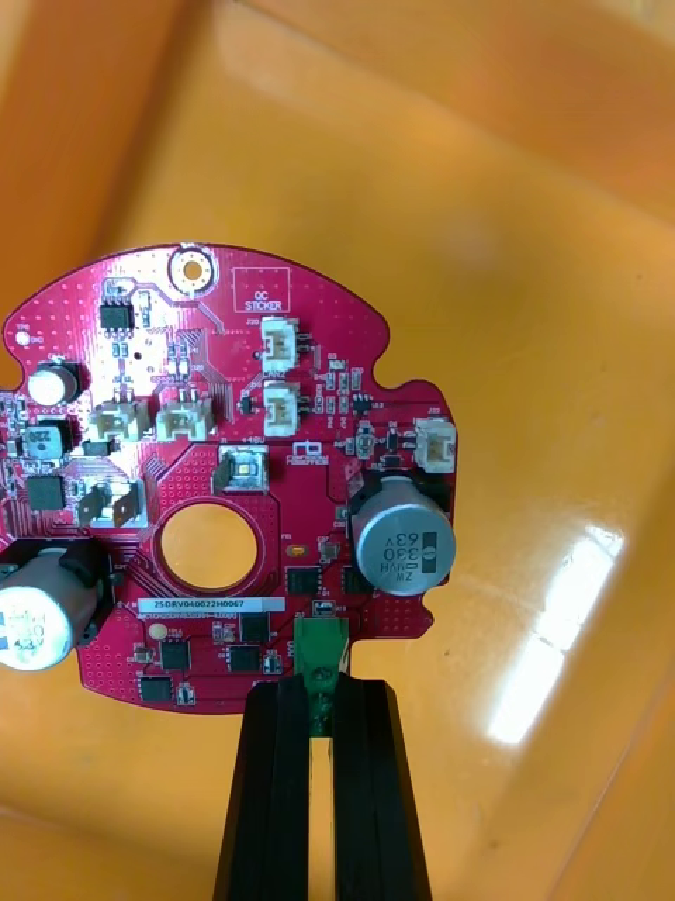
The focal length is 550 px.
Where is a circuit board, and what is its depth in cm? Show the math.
Position in the image: (134, 392)
Opposite edges: (228, 247), (228, 713)
Size in pixels = 713 − 247 = 466 px
Actual size ≈ 9.6 cm
Distance = focal length × actual size ÷ size in pixels = 550 × 9.6 ÷ 466 = 11.3 cm
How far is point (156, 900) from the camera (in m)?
0.207
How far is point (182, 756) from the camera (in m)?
0.210
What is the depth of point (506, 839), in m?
0.227
